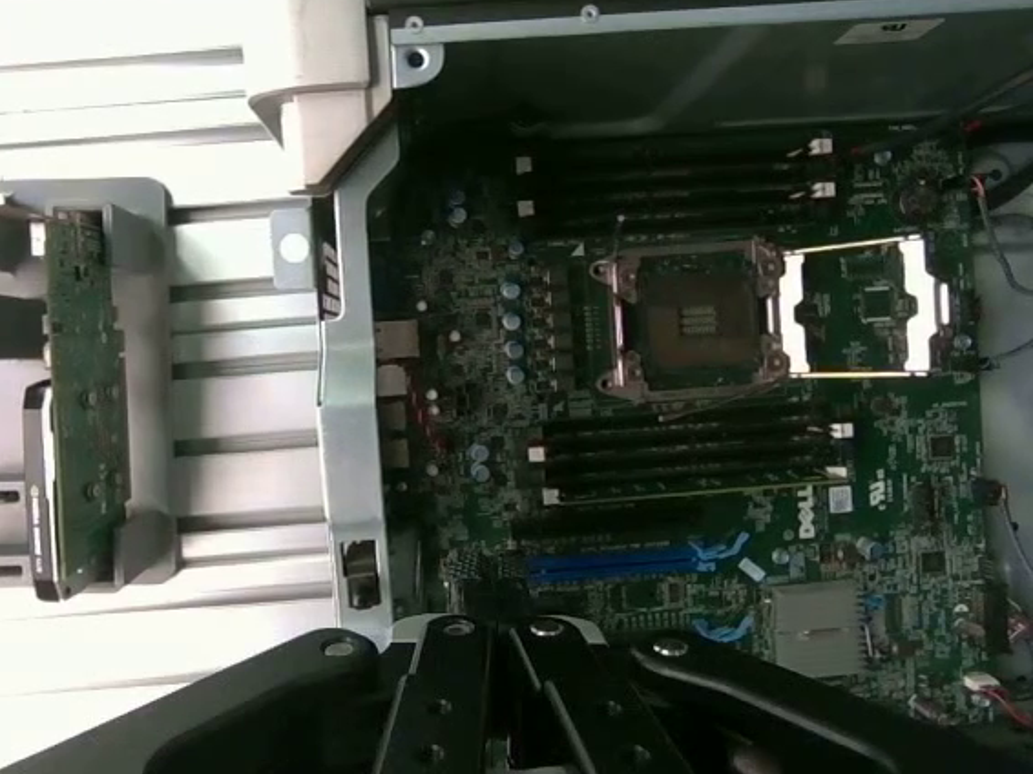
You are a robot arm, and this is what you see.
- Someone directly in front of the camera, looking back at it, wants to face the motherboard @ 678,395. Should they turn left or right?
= left
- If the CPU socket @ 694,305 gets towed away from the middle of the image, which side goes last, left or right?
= left
